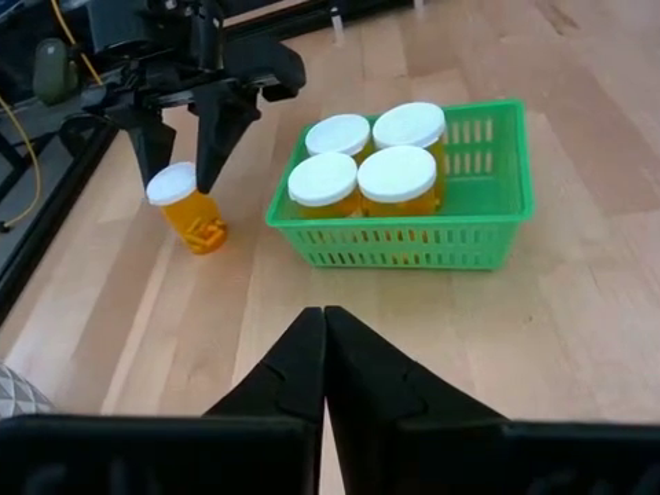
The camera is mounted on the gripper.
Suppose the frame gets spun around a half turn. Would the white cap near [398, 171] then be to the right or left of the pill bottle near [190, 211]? Left
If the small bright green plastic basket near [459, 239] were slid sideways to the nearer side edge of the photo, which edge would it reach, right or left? Right
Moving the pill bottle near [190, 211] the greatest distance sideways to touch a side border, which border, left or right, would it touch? Right
